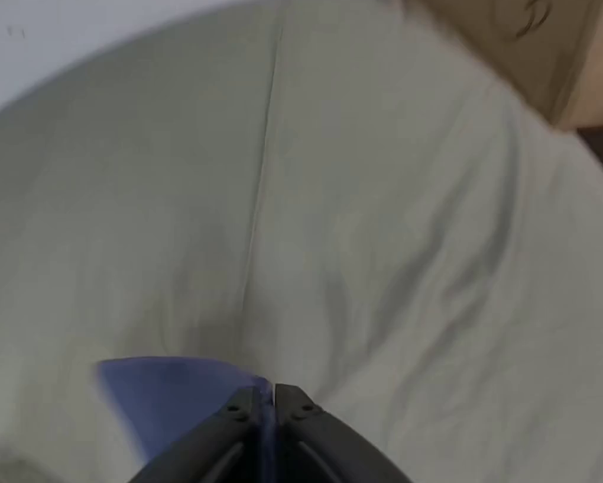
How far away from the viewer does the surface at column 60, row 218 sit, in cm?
Approx. 36.8 cm.

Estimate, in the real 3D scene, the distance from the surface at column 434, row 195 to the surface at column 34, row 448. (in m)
Approx. 0.487 m.

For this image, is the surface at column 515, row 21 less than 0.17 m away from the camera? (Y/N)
N.

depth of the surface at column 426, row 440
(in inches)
Approx. 8.5 in.

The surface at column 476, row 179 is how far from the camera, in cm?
Approx. 32.5 cm.

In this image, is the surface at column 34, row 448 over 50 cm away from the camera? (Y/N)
N.

